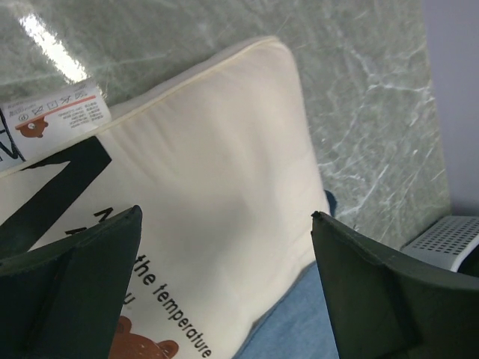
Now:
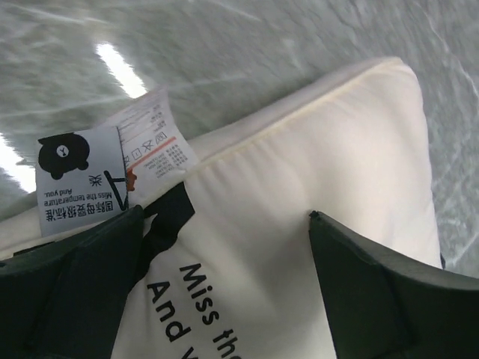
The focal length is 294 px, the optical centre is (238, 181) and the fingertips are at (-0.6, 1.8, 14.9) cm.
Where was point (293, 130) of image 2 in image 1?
[188, 94]
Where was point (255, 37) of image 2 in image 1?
[173, 22]
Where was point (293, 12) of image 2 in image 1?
[206, 0]
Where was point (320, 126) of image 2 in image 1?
[210, 90]
